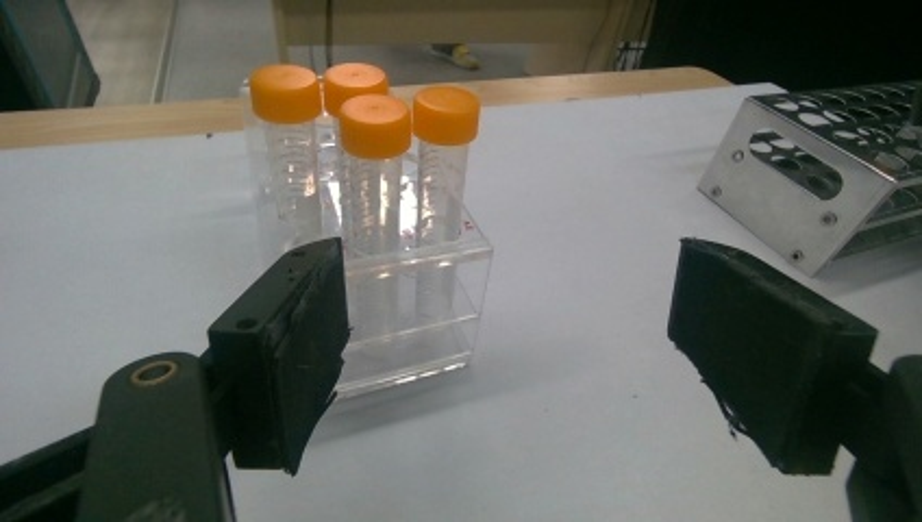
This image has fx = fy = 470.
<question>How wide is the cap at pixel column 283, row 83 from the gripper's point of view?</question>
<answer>It measures about 2 cm.</answer>
